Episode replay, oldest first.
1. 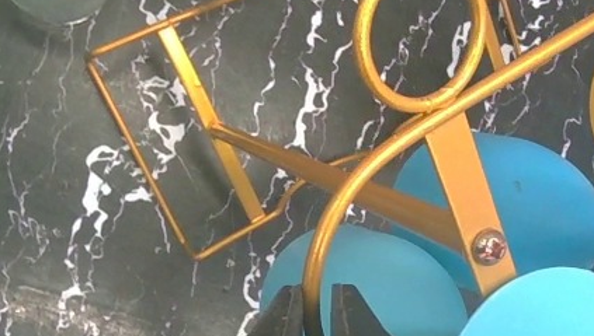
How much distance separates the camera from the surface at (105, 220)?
I'd estimate 0.448 m.
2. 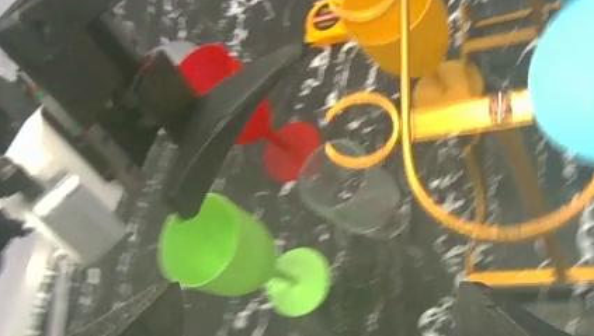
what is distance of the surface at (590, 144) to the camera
Estimated at 0.210 m.
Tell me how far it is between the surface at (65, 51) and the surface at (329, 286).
Estimated: 0.402 m.
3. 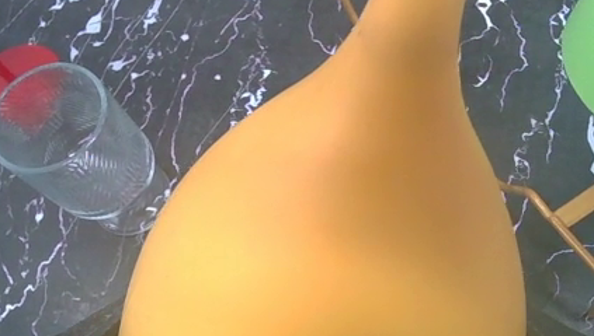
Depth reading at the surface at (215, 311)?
Approximately 0.080 m.
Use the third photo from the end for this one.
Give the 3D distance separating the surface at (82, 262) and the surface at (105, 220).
The distance is about 0.035 m.
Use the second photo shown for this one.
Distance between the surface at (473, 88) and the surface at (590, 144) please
I get 0.426 m.
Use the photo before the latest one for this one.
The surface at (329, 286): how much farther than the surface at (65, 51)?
That's about 0.332 m.
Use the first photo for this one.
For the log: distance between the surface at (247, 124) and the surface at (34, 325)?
It's about 0.214 m.
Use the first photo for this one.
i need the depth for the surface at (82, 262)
Roughly 0.443 m.
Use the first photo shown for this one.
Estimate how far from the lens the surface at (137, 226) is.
That's 0.454 m.
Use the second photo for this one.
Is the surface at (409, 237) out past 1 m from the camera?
No
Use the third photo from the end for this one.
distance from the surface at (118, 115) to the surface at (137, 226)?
Just about 0.082 m.
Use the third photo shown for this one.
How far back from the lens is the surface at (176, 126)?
Its depth is about 0.452 m.
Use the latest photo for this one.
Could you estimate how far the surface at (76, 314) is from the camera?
It's roughly 0.401 m from the lens.
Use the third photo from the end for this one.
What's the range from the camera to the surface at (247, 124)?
It's 0.478 m away.
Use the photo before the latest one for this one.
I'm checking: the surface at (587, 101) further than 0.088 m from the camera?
Yes
